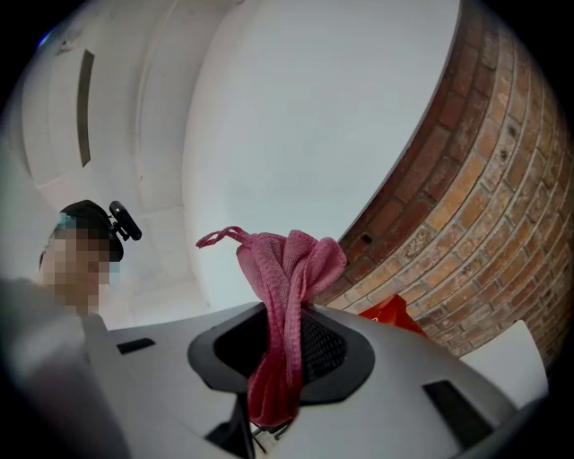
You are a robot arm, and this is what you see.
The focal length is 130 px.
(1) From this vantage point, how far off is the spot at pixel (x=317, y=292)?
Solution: The depth is 0.102 m.
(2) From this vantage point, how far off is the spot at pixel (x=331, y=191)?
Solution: The depth is 0.287 m.
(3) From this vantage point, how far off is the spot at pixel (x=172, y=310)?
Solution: The depth is 1.954 m.
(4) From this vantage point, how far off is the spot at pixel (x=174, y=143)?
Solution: The depth is 1.022 m.
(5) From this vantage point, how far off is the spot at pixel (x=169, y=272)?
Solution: The depth is 2.042 m.
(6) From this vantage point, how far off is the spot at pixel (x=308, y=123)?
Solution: The depth is 0.271 m.
